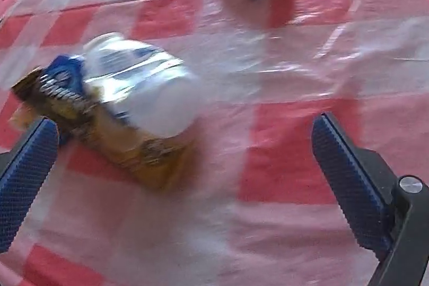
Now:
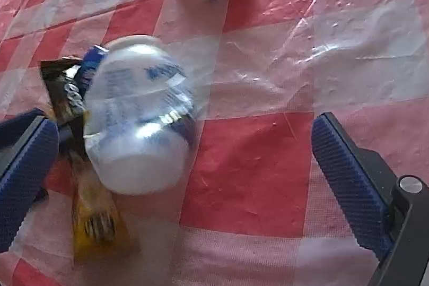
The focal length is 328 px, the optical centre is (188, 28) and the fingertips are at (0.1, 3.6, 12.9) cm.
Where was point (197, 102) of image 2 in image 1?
[247, 88]
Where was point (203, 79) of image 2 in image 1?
[253, 68]
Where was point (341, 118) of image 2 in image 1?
[383, 105]
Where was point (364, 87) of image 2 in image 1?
[401, 81]
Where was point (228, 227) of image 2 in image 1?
[287, 198]
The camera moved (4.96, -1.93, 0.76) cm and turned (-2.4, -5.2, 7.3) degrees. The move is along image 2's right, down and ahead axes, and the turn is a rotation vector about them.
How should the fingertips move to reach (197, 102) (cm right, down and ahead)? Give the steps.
Match in image 1: (247, 88)
Lens distortion: small
Corrected for the turn = (247, 88) rotated by (2.4, 5.2, -7.3) degrees = (284, 65)
Shift in x = 284 - 197 = 87 px
Pixels from centre = 284 - 188 = 96 px
Depth = (focal length * move right - pixels from centre * move ahead) / shift = (328 * 4.96 - 96 * 0.76) / 87 = (1626.88 - 72.96) / 87 = 1553.92 / 87 = 17.9 cm
Right of the camera = (x - centre x) * depth / focal length = (197 - 188) * 17.9 / 328 = 0.5 cm
Down from the camera = (y - centre y) * depth / focal length = (102 - 28) * 17.9 / 328 = 4.0 cm
From the fingertips = (right, down, depth) - fingertips = (0.5, 4.0, 17.9) - (0.1, 3.6, 12.9) = (0.4, 0.4, 5.0) cm
Would the fingertips close on that exact spot? no
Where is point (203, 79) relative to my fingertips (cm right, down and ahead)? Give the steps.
Match in image 1: (253, 68)
Lens distortion: small
Corrected for the turn = (253, 68) rotated by (2.4, 5.2, -7.3) degrees = (288, 44)
Shift in x = 288 - 203 = 85 px
Pixels from centre = 288 - 188 = 100 px
Depth = (focal length * move right - pixels from centre * move ahead) / shift = (328 * 4.96 - 100 * 0.76) / 85 = (1626.88 - 76) / 85 = 1550.88 / 85 = 18.2 cm
Right of the camera = (x - centre x) * depth / focal length = (203 - 188) * 18.2 / 328 = 0.8 cm
Down from the camera = (y - centre y) * depth / focal length = (79 - 28) * 18.2 / 328 = 2.8 cm
From the fingertips = (right, down, depth) - fingertips = (0.8, 2.8, 18.2) - (0.1, 3.6, 12.9) = (0.7, -0.8, 5.3) cm
Would the fingertips close on that exact spot? no
